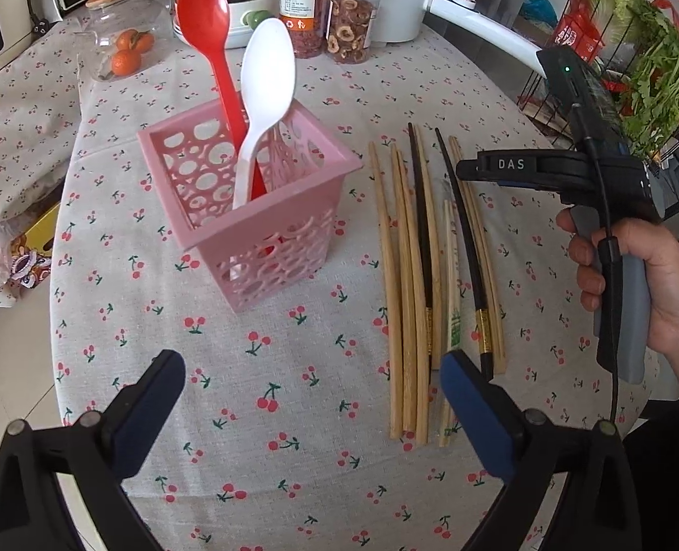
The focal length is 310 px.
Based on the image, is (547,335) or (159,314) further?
(547,335)

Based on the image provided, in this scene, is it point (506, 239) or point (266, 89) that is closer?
point (266, 89)

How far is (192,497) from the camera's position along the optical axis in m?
0.130

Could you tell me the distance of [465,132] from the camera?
0.298 m

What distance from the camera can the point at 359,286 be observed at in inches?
8.04

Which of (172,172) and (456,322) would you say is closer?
(172,172)

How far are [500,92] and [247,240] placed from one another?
466 millimetres

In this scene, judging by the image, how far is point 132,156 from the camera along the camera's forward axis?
0.215 meters

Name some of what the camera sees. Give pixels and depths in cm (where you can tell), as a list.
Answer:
- pink perforated basket [275,233]: 13.0 cm
- white spoon [270,69]: 10.8 cm
- cherry-print tablecloth [305,451]: 15.6 cm
- red spoon [203,10]

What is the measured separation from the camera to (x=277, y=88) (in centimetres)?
11.3

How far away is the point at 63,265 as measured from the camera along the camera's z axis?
0.168 metres

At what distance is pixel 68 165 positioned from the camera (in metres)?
0.362

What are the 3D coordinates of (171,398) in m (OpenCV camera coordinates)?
(-0.057, 0.043, 0.088)

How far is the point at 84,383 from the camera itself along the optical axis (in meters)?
0.142

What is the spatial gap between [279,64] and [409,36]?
1.271 feet

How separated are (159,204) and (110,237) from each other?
0.048m

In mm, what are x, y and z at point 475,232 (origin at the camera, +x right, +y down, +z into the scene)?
(114, -35, 237)

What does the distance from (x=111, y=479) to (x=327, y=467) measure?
0.458ft
